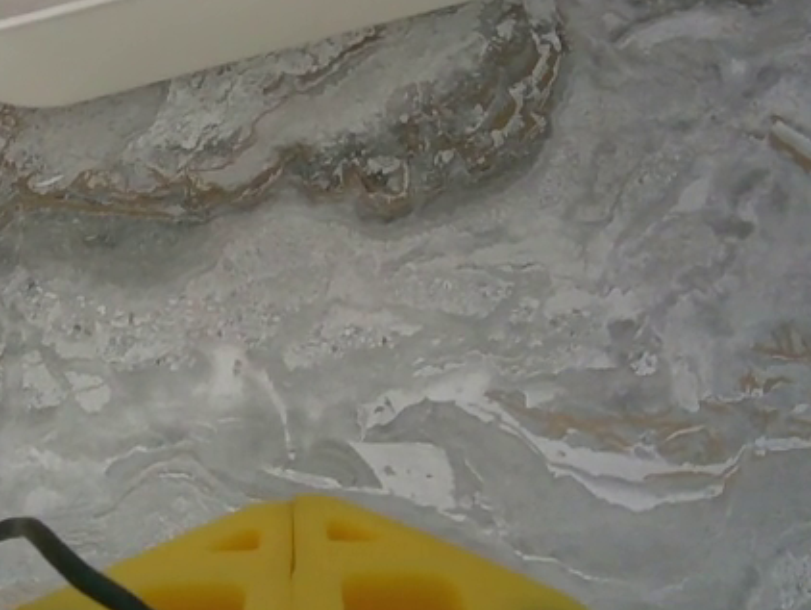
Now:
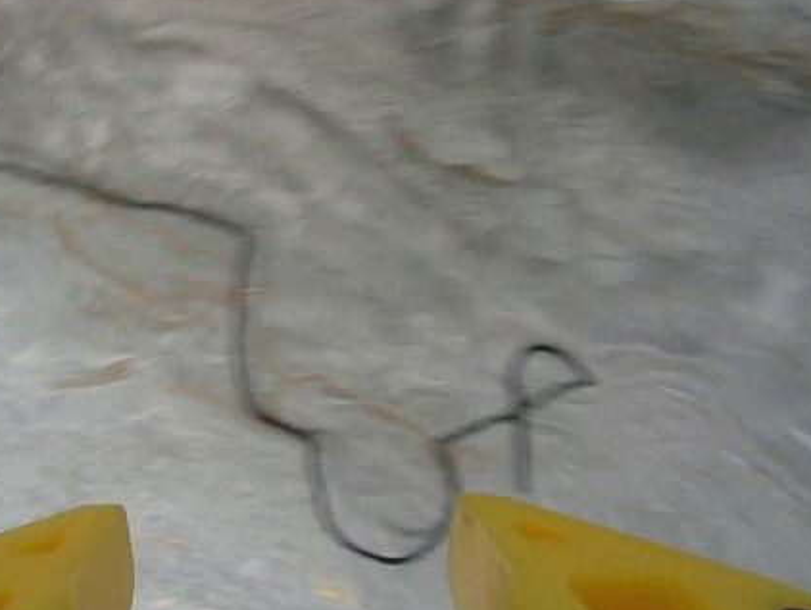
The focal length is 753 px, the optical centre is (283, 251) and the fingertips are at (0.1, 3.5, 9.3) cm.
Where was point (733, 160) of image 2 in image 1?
[158, 278]
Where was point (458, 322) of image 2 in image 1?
out of view
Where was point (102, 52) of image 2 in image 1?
out of view
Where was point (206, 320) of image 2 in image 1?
out of view
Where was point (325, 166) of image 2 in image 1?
out of view
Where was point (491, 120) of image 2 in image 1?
out of view
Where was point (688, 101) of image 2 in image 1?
[113, 245]
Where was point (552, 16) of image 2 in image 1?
out of view
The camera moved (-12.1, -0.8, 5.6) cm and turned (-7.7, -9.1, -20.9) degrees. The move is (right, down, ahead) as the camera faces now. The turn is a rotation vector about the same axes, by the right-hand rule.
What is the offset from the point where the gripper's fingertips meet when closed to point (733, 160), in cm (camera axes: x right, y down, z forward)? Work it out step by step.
Match in image 1: (158, 278)
Lens distortion: small
Without the rotation = (158, 278) rotated by (7.7, 9.1, 20.9) degrees = (293, 154)
Disparity in x = 293 - 733 = -440 px
Pixels from centre = 293 - 283 = 10 px
Depth = (focal length · move right - pixels from centre · move ahead) / disparity = (753 · (-12.1) - 10 · 5.6) / (-440) = (-9111.3 - 56) / (-440) = -9167.3 / (-440) = 20.8 cm
Right of the camera ≈ 12.6 cm
Down from the camera ≈ -2.5 cm
From the fingertips = (right, down, depth) - fingertips = (12.6, -2.5, 20.8) - (0.1, 3.5, 9.3) = (12.5, -6.0, 11.5) cm
If I closed now, would that point be between the fingertips? no
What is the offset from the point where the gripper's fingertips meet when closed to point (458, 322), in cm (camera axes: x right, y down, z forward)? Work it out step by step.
Match in image 1: out of view, so can't triangulate
Depth ≈ 21.0 cm
Right of the camera = (x - centre x) · depth / focal length = (458 - 283) · 21.0 / 753 = 4.9 cm
Down from the camera = (y - centre y) · depth / focal length = (322 - 251) · 21.0 / 753 = 2.0 cm
From the fingertips = (right, down, depth) - fingertips = (4.9, 2.0, 21.0) - (0.1, 3.5, 9.3) = (4.8, -1.5, 11.7) cm
If I closed now, would that point be between the fingertips? no
